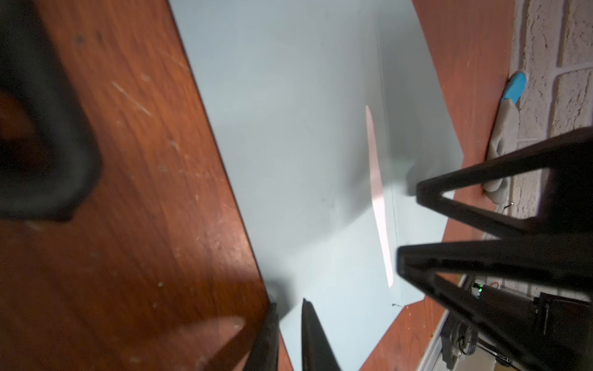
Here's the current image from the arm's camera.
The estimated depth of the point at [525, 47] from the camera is 39.6 cm.
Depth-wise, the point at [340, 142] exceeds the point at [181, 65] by 4.6 cm.
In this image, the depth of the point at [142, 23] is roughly 6.1 cm.
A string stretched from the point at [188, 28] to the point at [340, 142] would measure 8.0 cm.
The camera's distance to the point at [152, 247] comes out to 6.8 cm.
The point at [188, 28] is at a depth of 6.8 cm.
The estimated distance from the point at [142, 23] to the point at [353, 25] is 10.0 cm.
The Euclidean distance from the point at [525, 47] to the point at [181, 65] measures 62.2 cm.
